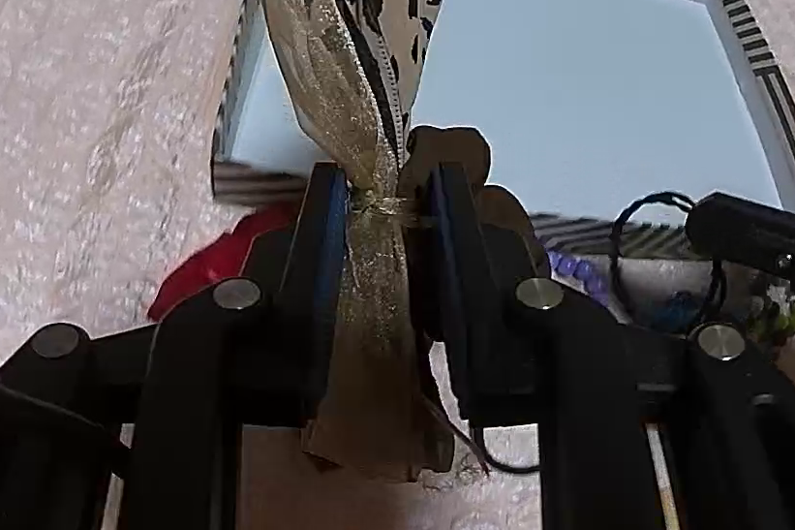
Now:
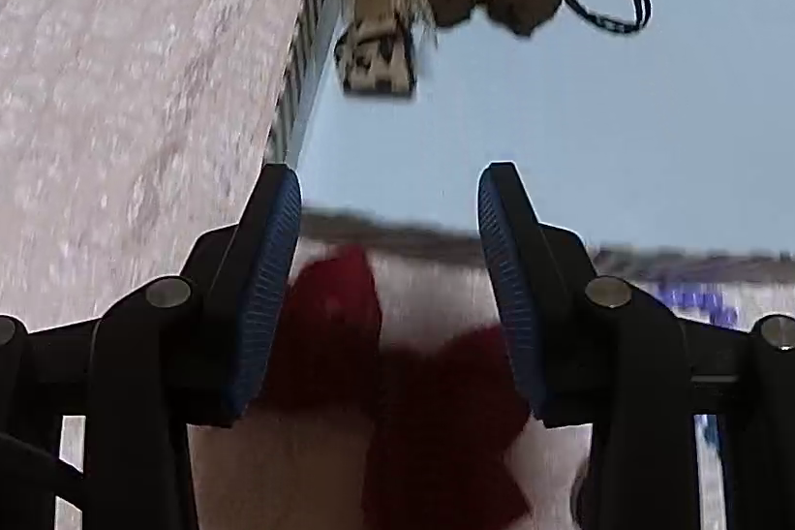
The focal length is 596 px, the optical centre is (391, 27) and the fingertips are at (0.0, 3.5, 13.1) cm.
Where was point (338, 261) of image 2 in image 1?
[269, 213]
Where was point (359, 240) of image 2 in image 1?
[293, 196]
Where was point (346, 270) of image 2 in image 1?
[278, 223]
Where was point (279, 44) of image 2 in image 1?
[220, 39]
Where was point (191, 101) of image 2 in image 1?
[142, 83]
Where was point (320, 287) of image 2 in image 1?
[255, 237]
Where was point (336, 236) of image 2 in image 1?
[272, 192]
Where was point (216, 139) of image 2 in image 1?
[165, 116]
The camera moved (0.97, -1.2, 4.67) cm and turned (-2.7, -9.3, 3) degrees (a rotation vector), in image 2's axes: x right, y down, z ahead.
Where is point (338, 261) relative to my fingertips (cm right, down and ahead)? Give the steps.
In image 1: (269, 213)
Lens distortion: small
Corrected for the turn = (269, 213) rotated by (2.7, 9.3, -3) degrees = (377, 183)
Shift in y = 183 - 261 = -78 px
Pixels from centre = 183 - 27 = 156 px
Depth = (focal length × move down - pixels from centre × move ahead) / shift = (596 × (-1.2) - 156 × 4.67) / (-78) = (-715.2 - 728.52) / (-78) = -1443.72 / (-78) = 18.5 cm
Right of the camera ≈ -1.8 cm
Down from the camera ≈ 7.7 cm
Offset = (right, down, depth) - fingertips = (-1.8, 7.7, 18.5) - (0.0, 3.5, 13.1) = (-1.8, 4.2, 5.4) cm
If I closed now, would that point be between the fingertips? no
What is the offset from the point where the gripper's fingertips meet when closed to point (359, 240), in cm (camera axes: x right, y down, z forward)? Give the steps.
In image 1: (293, 196)
Lens distortion: small
Corrected for the turn = (293, 196) rotated by (2.7, 9.3, -3) degrees = (399, 166)
Shift in y = 166 - 240 = -74 px
Pixels from centre = 166 - 27 = 139 px
Depth = (focal length × move down - pixels from centre × move ahead) / shift = (596 × (-1.2) - 139 × 4.67) / (-74) = (-715.2 - 649.13) / (-74) = -1364.33 / (-74) = 18.4 cm
Right of the camera ≈ -1.0 cm
Down from the camera ≈ 6.9 cm
Offset = (right, down, depth) - fingertips = (-1.0, 6.9, 18.4) - (0.0, 3.5, 13.1) = (-1.0, 3.4, 5.3) cm
If I closed now, would that point be between the fingertips? no
